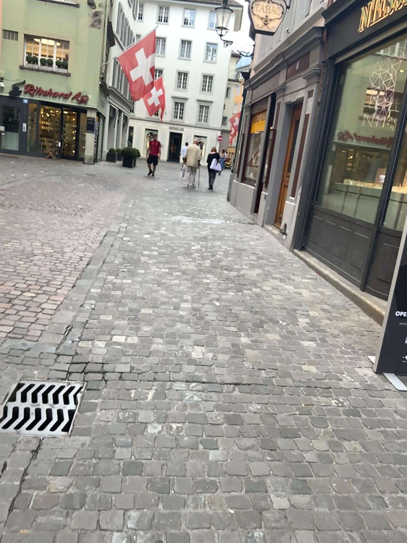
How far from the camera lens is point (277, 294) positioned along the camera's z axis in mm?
4648

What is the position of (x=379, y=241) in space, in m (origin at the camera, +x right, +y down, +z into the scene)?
(1.79, -0.24, 4.58)

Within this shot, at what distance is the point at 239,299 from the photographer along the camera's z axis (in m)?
4.36

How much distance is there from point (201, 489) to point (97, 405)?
0.80 meters

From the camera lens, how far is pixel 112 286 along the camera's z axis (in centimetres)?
425

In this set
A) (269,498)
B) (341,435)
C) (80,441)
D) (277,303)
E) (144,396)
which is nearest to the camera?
(269,498)

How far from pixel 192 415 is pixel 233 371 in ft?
1.98

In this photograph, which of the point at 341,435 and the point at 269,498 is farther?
the point at 341,435

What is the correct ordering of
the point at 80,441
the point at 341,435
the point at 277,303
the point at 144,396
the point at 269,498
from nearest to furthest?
the point at 269,498 → the point at 80,441 → the point at 341,435 → the point at 144,396 → the point at 277,303

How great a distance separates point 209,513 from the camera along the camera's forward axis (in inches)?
69.8

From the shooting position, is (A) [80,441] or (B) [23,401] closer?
(A) [80,441]

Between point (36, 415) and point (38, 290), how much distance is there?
1.81 meters

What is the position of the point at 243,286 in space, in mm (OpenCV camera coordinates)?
(433, 219, 4773)

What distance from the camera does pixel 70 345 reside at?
307cm

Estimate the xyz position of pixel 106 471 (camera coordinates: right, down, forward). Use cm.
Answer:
(-41, 88, 193)

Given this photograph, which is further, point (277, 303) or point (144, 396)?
point (277, 303)

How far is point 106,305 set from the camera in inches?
150

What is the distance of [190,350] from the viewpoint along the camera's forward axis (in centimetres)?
318

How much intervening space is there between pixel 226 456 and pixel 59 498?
759 millimetres

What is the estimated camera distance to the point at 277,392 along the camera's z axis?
273cm

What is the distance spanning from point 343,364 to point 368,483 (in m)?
1.23

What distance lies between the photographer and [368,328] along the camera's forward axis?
401 centimetres

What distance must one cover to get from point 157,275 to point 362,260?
2.20m
